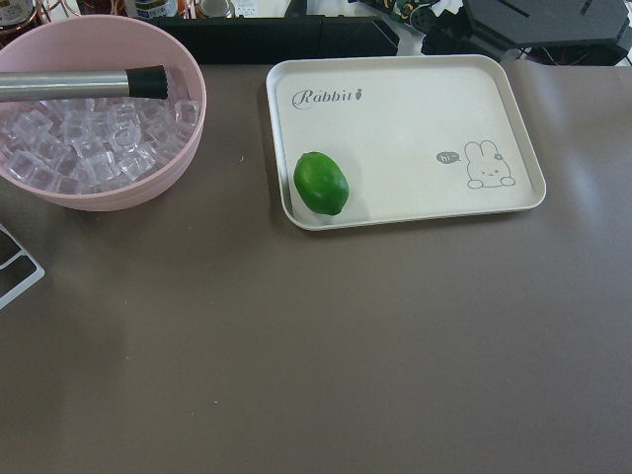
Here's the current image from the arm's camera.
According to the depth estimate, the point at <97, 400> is 16 in from the camera.
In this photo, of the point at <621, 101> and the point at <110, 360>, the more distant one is the point at <621, 101>.
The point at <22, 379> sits 16 in from the camera.
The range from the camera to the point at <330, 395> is 17 in.
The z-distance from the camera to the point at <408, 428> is 17 in.
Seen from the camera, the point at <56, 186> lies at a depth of 16 in.
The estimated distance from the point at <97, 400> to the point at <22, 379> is 3 in.
